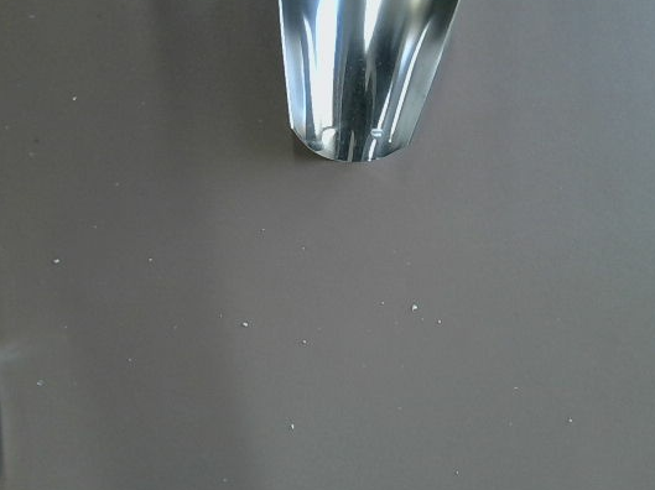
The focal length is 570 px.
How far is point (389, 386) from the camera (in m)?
0.35
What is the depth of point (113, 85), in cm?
33.3
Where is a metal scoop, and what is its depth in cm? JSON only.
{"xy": [365, 26], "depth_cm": 30.7}
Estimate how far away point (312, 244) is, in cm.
34.2
